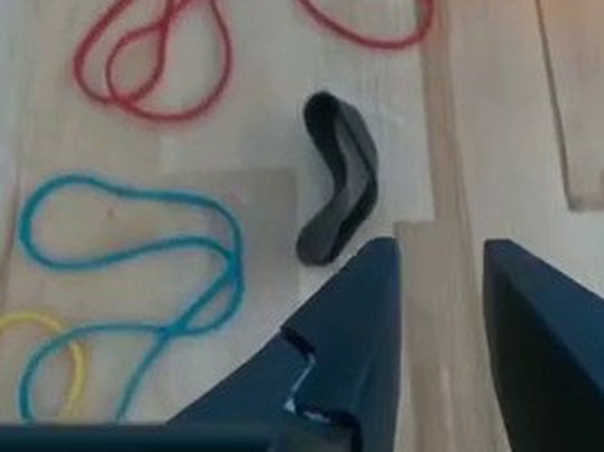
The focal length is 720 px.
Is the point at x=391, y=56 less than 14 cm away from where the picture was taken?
no
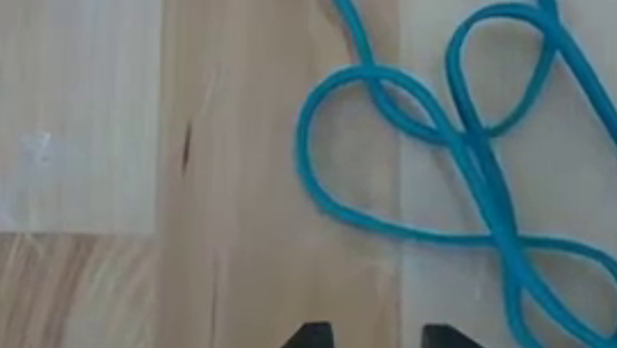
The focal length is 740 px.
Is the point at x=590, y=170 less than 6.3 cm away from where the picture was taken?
no
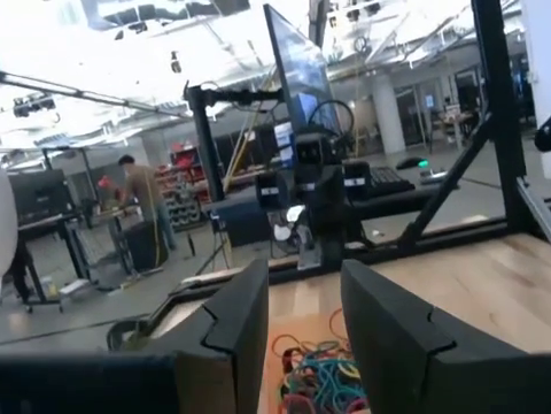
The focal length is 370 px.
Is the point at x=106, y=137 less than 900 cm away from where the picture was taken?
yes
